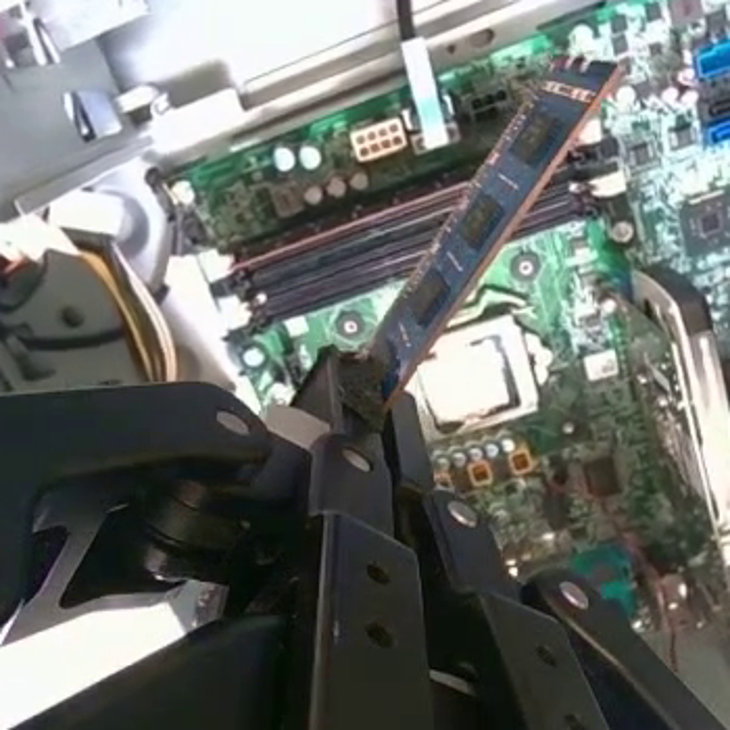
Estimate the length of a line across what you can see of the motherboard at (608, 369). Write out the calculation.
Actual size: about 25.2 cm
Edge pixels: (488, 57), (700, 608)
Size in pixels = sqrt((700 - 488)^2 + (608 - 57)^2) = 590 px
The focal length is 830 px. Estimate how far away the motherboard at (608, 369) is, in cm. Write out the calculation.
Depth = focal length * actual size / size in pixels = 830 * 25.2 / 590 = 35.5 cm
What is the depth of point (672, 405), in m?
0.29
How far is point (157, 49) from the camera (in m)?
0.32
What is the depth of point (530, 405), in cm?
35.3
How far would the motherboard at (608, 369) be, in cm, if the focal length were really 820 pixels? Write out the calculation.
Depth = focal length * actual size / size in pixels = 820 * 25.2 / 590 = 35.0 cm
